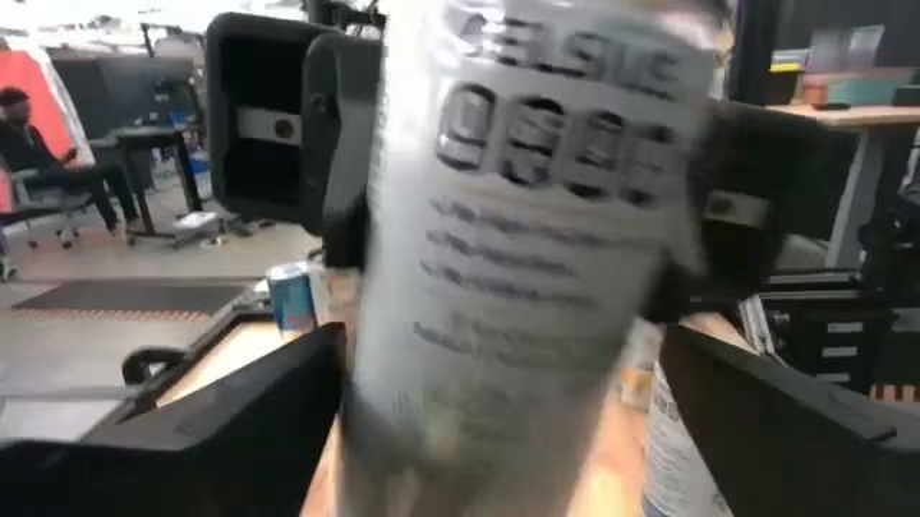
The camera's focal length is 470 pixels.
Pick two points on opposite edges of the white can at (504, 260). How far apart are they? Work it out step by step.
Physical span ≈ 4.3 cm
Edges: (371, 246), (652, 277)
Apparent span = √((652 − 371)² + (277 − 246)²) = 283 px
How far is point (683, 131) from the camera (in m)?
0.062
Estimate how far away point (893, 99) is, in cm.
185.5
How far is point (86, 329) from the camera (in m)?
2.528
